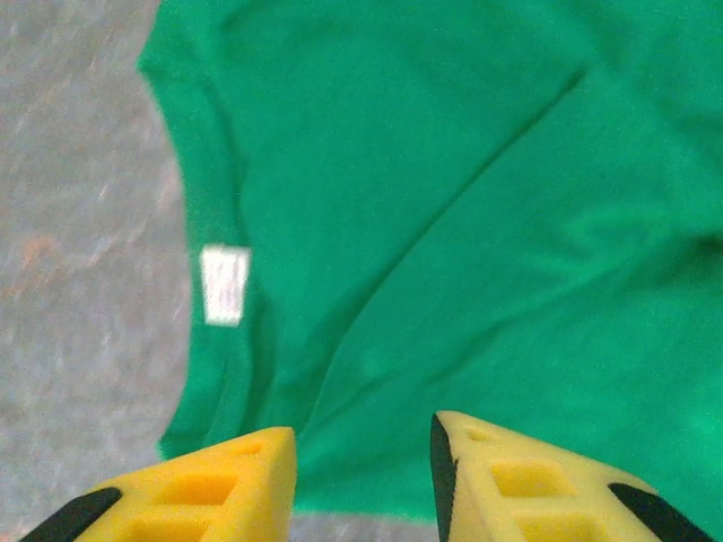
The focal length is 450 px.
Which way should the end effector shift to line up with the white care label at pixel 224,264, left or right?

Left.

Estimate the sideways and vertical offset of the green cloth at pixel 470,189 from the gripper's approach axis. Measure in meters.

Right: 0.040 meters, up: 0.028 meters.

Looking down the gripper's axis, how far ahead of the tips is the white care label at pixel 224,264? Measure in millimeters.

About 101 millimeters.

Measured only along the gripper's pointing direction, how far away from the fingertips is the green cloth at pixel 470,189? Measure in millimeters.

About 95 millimeters.

